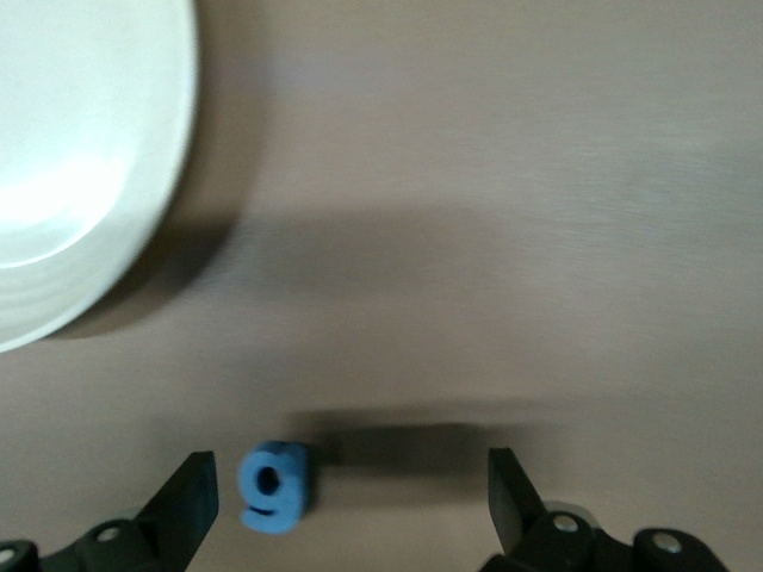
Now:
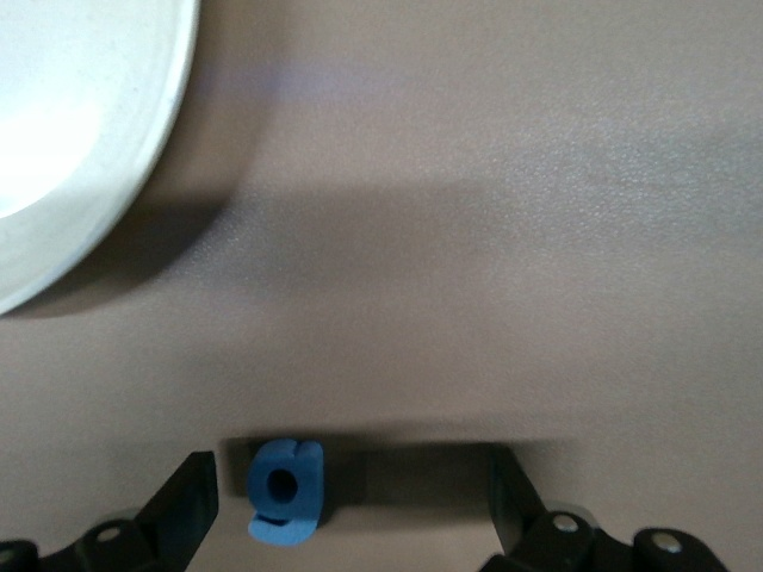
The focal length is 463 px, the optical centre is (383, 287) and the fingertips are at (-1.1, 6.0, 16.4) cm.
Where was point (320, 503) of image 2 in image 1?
[302, 496]
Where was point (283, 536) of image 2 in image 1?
[271, 525]
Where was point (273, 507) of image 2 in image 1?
[262, 499]
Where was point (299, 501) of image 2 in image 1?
[283, 494]
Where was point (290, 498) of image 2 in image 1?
[275, 492]
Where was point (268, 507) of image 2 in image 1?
[258, 499]
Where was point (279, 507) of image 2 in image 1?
[267, 499]
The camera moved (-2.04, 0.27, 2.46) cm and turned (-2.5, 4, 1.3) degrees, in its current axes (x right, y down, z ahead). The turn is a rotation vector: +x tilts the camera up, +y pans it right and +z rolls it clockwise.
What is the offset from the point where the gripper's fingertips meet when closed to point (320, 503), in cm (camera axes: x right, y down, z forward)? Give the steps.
Same point in image 1: (302, 496)
Lens distortion: small
With the camera's turn undone = (302, 496) rotated by (2.5, -4, -1.3) degrees = (275, 477)
Shift in x = 275 - 320 = -45 px
Pixels from centre = 275 - 383 = -108 px
Depth = (focal length · move right - pixels from centre · move ahead) / shift = (463 · (-2.04) - (-108) · 2.46) / (-45) = (-944.52 - (-265.68)) / (-45) = -678.84 / (-45) = 15.1 cm
Right of the camera = (x - centre x) · depth / focal length = (320 - 383) · 15.1 / 463 = -2.1 cm
Down from the camera = (y - centre y) · depth / focal length = (503 - 287) · 15.1 / 463 = 7.0 cm
Offset = (right, down, depth) - fingertips = (-2.1, 7.0, 15.1) - (-1.1, 6.0, 16.4) = (-1.0, 1.0, -1.3) cm
Between the fingers? yes
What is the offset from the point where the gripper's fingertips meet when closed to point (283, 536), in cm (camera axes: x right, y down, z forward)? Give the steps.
Same point in image 1: (271, 525)
Lens distortion: small
With the camera's turn undone = (271, 525) rotated by (2.5, -4, -1.3) degrees = (244, 507)
Shift in x = 244 - 283 = -39 px
Pixels from centre = 244 - 383 = -139 px
Depth = (focal length · move right - pixels from centre · move ahead) / shift = (463 · (-2.04) - (-139) · 2.46) / (-39) = (-944.52 - (-341.94)) / (-39) = -602.58 / (-39) = 15.5 cm
Right of the camera = (x - centre x) · depth / focal length = (283 - 383) · 15.5 / 463 = -3.3 cm
Down from the camera = (y - centre y) · depth / focal length = (536 - 287) · 15.5 / 463 = 8.3 cm
Offset = (right, down, depth) - fingertips = (-3.3, 8.3, 15.5) - (-1.1, 6.0, 16.4) = (-2.2, 2.3, -0.9) cm
Between the fingers? no
